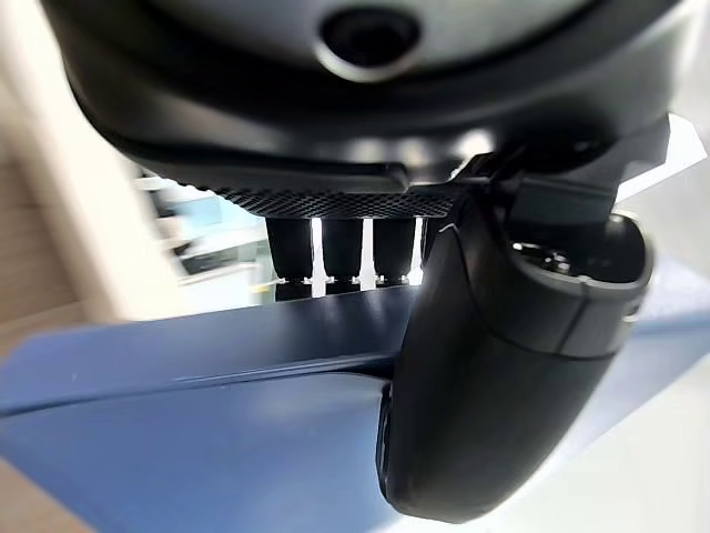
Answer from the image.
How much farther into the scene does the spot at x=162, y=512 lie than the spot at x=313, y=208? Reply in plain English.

Around 4.1 cm, I think.

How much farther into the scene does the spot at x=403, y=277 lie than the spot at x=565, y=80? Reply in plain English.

Around 9.0 cm, I think.

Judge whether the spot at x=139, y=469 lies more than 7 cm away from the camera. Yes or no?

yes

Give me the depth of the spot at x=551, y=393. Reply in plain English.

6.5 cm from the camera.

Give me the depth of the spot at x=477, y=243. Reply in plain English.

Roughly 6.0 cm from the viewpoint.

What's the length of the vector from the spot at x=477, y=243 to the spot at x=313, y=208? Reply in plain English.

The distance is about 5.5 cm.

